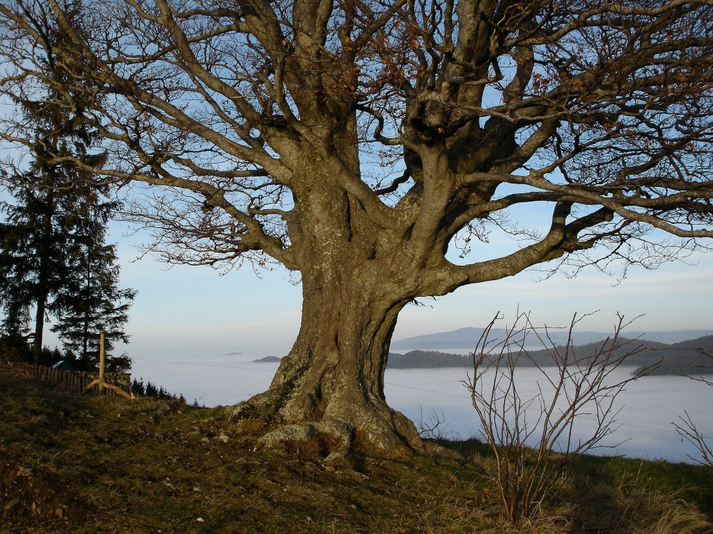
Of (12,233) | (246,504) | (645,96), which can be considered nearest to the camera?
(246,504)

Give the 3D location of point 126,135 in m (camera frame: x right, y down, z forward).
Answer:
(-3.32, -1.89, 8.12)

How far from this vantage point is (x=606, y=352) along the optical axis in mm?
4109

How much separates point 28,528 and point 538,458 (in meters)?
3.78

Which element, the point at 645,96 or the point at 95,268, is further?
the point at 95,268

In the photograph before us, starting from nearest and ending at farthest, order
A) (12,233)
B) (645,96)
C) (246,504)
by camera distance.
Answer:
(246,504)
(645,96)
(12,233)

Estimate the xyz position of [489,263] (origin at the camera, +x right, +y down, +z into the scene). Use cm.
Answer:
(178, -5, 756)

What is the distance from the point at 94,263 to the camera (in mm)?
16406

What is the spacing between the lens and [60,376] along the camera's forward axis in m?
9.66

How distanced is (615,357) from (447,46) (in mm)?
3476

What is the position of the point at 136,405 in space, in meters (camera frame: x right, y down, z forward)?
(-3.08, 1.94, 7.89)

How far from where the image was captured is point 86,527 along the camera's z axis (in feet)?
13.5

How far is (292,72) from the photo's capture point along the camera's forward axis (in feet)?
25.6

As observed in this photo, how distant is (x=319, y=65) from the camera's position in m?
7.41

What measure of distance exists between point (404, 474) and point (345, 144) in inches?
181

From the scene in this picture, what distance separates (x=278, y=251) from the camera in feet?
28.9

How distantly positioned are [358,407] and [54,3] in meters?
7.20

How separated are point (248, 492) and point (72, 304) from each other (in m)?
13.1

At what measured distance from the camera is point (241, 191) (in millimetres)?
10203

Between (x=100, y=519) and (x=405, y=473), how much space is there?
3.06 metres

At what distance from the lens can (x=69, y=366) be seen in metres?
14.1

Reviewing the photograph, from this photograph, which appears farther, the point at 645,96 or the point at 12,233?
the point at 12,233

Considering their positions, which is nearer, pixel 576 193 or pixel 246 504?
pixel 246 504
